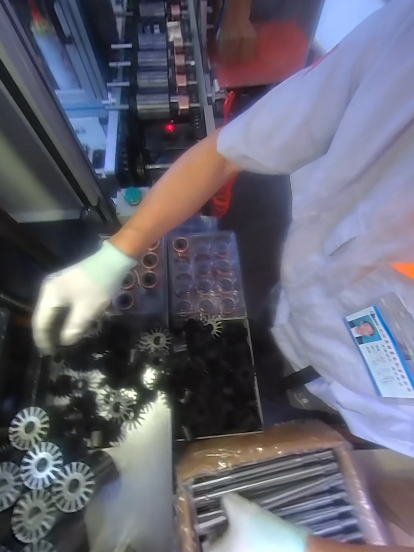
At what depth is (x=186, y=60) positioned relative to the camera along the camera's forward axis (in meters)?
0.748

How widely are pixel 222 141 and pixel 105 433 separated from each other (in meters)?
0.480

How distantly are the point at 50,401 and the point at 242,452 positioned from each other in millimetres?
339

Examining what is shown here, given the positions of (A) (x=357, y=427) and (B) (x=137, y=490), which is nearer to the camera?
(A) (x=357, y=427)

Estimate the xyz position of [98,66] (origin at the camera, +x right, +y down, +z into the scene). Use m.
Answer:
(-0.312, -0.602, 0.735)

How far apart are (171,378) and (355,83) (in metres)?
0.468

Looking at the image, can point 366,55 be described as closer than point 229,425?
Yes

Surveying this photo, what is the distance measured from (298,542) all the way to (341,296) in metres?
0.296

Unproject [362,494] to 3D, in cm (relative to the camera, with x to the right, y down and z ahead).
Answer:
(23.7, 33.3, 39.0)

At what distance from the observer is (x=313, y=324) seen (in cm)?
37.2

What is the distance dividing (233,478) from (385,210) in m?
0.443

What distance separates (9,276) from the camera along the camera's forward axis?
0.577 m

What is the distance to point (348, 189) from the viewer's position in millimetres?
272

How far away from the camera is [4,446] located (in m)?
0.376

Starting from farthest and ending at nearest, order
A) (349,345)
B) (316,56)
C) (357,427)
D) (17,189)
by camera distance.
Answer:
(316,56), (17,189), (357,427), (349,345)

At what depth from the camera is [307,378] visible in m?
0.449

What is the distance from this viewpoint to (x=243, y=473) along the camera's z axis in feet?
1.370

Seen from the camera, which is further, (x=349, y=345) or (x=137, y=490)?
(x=137, y=490)

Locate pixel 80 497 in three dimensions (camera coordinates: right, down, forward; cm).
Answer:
(-16.7, 29.3, 33.9)

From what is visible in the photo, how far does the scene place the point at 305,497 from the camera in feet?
1.355

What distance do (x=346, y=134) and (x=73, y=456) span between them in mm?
562

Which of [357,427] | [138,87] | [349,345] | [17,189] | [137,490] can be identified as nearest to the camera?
[349,345]

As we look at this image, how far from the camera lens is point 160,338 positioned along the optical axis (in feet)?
1.561
